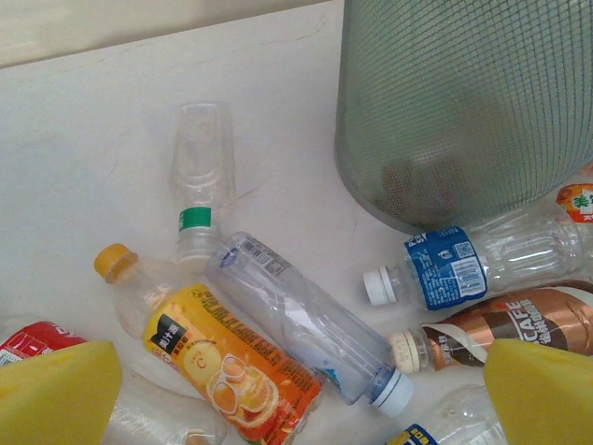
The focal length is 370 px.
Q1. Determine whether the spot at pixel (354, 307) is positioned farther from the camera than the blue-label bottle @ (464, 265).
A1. Yes.

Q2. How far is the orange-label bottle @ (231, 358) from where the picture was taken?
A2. 246 mm.

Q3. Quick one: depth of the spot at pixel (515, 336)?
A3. 265 mm.

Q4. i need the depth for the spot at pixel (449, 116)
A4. 226 mm.

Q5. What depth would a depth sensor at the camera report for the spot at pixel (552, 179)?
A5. 267 mm.

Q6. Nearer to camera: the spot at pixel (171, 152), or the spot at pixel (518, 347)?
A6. The spot at pixel (518, 347).

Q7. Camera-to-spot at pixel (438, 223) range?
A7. 333 mm.

